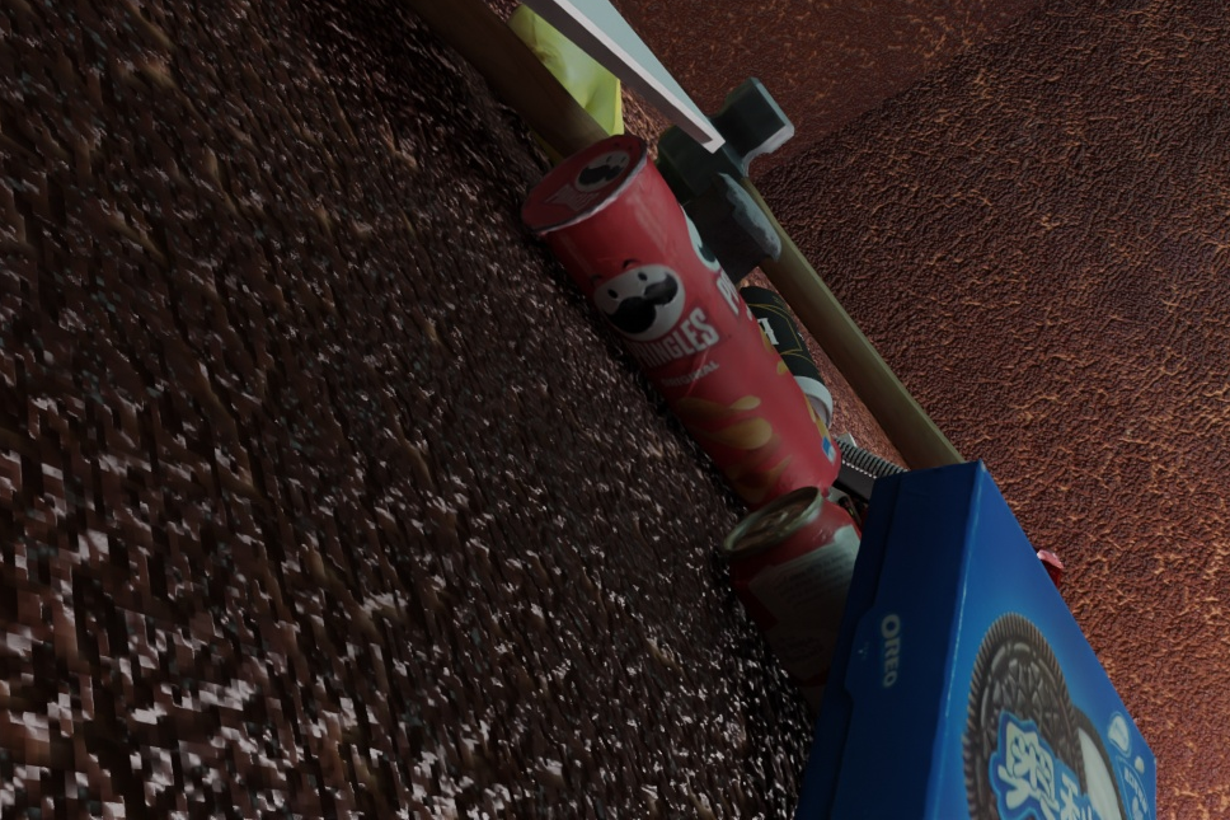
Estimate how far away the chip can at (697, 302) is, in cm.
63.6
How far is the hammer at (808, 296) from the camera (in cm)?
76.4
